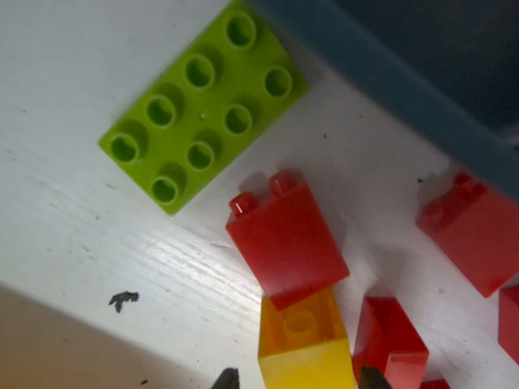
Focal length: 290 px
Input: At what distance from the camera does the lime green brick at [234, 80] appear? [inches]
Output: 3.5
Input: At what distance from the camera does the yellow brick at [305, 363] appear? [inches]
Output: 3.9
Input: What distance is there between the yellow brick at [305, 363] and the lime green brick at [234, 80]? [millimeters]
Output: 90
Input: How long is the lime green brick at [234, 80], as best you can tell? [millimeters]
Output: 63
